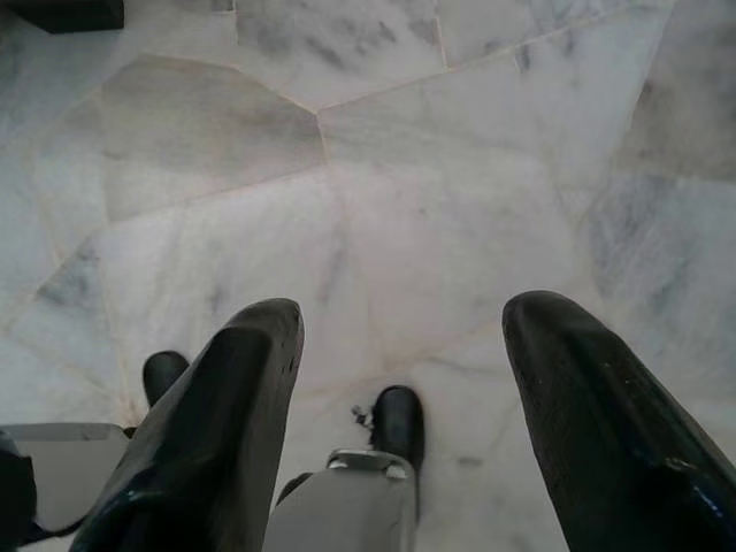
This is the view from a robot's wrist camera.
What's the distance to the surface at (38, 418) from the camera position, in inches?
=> 25.9in.
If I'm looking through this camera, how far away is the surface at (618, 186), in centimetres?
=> 68.0cm.
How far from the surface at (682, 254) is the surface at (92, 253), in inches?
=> 33.9in.
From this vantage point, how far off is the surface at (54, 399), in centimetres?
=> 66.1cm.
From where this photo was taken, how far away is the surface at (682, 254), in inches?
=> 26.2in.
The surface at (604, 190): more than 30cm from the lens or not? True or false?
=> True.
